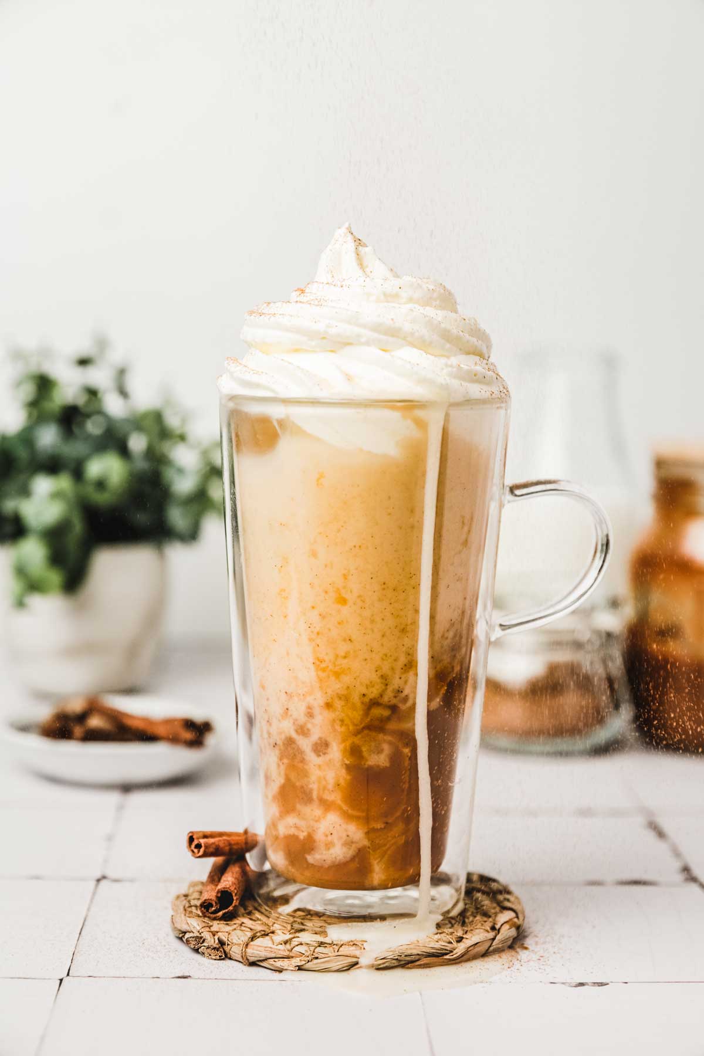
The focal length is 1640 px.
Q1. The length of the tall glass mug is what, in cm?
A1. about 15.3 cm

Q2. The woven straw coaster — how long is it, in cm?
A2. about 10.1 cm

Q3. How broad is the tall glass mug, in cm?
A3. about 9.9 cm

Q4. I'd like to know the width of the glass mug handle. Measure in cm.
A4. about 3.7 cm

